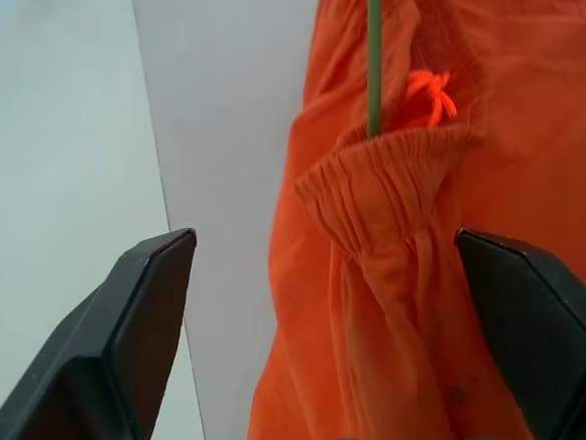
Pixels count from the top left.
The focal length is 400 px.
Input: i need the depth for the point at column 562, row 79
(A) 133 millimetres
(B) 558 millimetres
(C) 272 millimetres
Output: (A) 133 millimetres
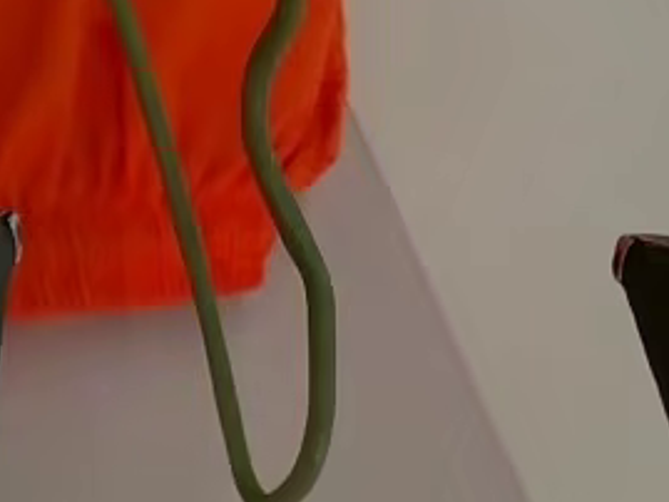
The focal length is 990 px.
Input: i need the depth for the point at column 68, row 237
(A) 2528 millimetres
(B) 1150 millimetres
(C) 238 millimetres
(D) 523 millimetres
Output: (C) 238 millimetres
